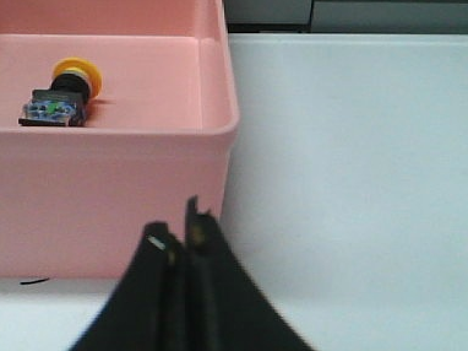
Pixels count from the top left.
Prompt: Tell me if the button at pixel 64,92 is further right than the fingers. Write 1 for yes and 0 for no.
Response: 0

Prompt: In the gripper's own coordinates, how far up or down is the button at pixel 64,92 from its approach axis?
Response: 7.3 centimeters down

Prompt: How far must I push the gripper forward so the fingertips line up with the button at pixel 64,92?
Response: roughly 30.2 centimeters

